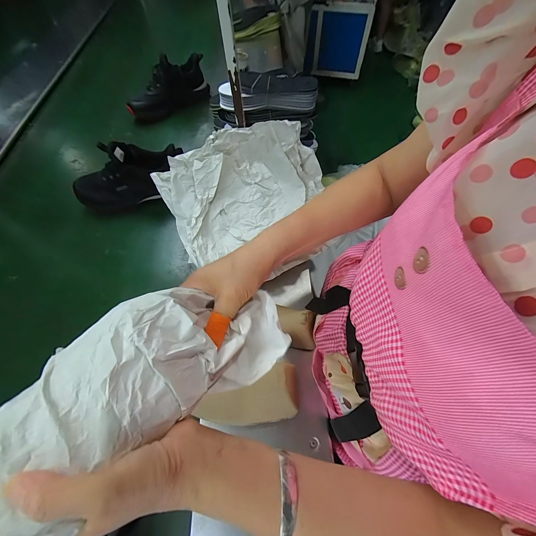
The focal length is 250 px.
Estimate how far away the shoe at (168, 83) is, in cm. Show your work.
Edges: (126, 105), (202, 70)
Real size across the view ≈ 31.1 cm
Size in pixels = √((202 − 126)² + (105 − 70)²) = 84 px
Distance from the camera = focal length × real size ÷ size in pixels = 250 × 31.1 ÷ 84 = 92.6 cm
